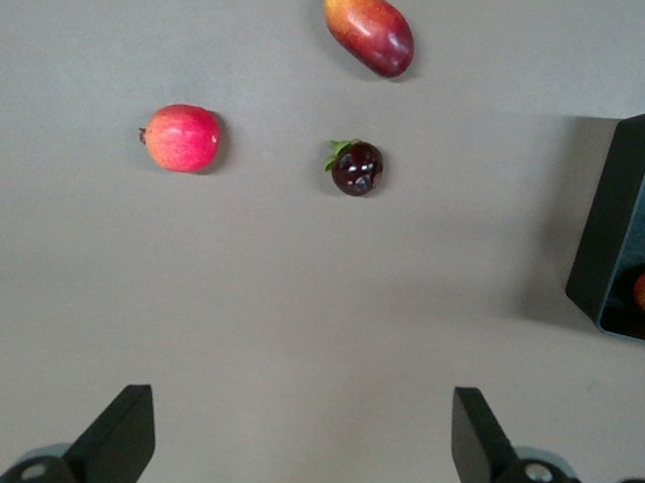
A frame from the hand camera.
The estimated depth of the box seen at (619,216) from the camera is 519 mm.
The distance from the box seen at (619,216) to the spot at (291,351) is 407 mm.
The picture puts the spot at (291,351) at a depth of 650 mm.
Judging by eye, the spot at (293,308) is 638 mm from the camera.
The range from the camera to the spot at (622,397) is 641 mm.
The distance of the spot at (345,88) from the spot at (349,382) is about 366 mm.
